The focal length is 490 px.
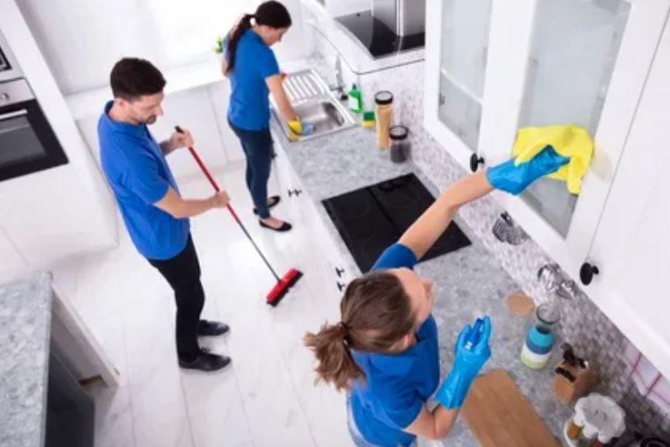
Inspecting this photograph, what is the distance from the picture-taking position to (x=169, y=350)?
9.38 ft

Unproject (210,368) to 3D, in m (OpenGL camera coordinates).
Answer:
(-0.67, -0.79, -2.68)

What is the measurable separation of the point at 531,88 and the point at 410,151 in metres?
1.48

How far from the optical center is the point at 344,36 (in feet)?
7.09

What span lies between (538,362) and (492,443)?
1.07 ft

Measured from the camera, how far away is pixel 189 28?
3.79 meters

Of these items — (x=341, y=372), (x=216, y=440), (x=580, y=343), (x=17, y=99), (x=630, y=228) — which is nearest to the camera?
(x=630, y=228)

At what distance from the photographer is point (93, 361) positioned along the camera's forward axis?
2.54m

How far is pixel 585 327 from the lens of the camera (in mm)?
1581

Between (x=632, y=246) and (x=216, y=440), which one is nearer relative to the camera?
(x=632, y=246)

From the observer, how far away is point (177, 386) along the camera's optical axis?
267cm

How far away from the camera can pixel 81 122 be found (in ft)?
11.4

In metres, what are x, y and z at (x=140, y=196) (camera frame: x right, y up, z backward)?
(-0.75, 0.10, -1.92)

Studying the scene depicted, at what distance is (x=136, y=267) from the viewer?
3.45 metres

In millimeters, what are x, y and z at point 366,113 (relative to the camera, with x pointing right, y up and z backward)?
(183, 632, -2828)

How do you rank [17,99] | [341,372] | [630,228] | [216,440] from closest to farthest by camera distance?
1. [630,228]
2. [341,372]
3. [216,440]
4. [17,99]

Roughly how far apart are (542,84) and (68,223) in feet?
10.7

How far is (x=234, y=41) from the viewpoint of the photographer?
266 centimetres

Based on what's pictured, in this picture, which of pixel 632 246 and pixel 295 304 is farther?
pixel 295 304

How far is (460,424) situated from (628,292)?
77 centimetres

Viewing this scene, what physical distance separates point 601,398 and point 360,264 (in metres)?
0.98

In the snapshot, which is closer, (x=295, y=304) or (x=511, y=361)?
(x=511, y=361)

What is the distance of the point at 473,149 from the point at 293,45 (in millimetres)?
2883
